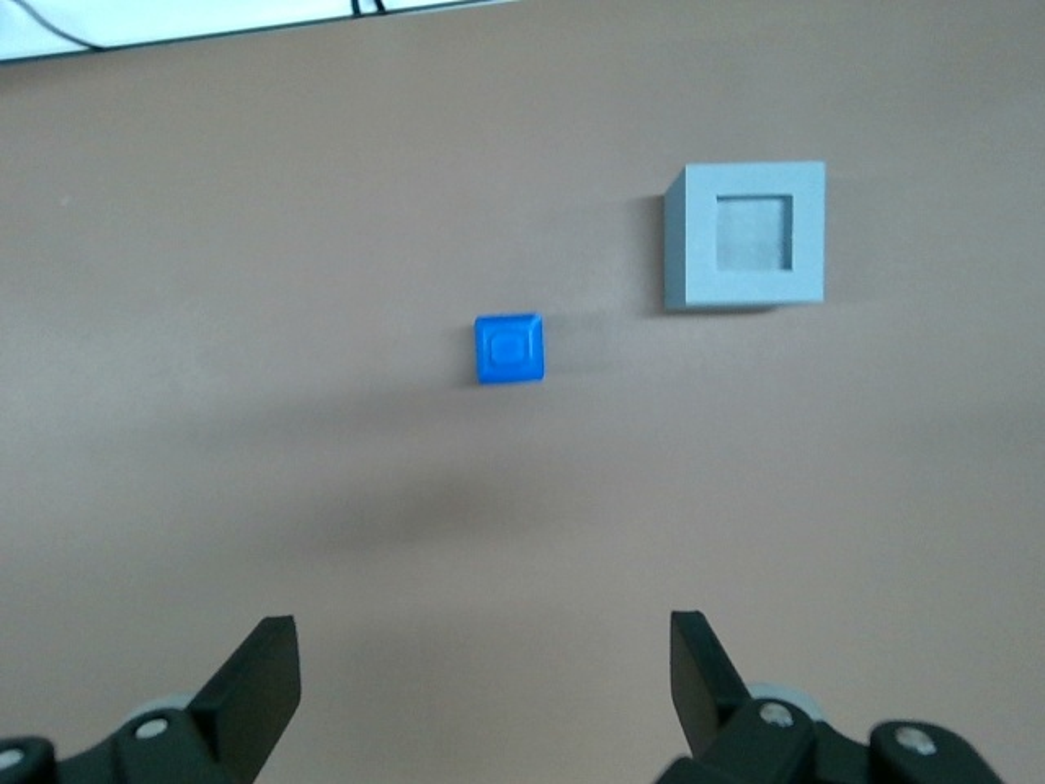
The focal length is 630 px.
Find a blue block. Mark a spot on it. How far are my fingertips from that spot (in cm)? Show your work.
Where the fingertips would meet: pixel (490, 609), depth ≈ 15.5 cm
Blue block: pixel (742, 221), depth ≈ 41.6 cm
Forward = object depth - fingertip depth = 41.6 - 15.5 = 26.1 cm
Right of the fingertips ≈ 15.1 cm
Down from the fingertips ≈ -16.7 cm
Total distance = sqrt(forward^2 + right^2 + down^2) = sqrt(26.1^2 + 15.1^2 + (-16.7)^2) = 34.5 cm
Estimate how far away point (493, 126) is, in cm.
48.6
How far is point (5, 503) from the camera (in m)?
0.518
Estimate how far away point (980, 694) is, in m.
0.503
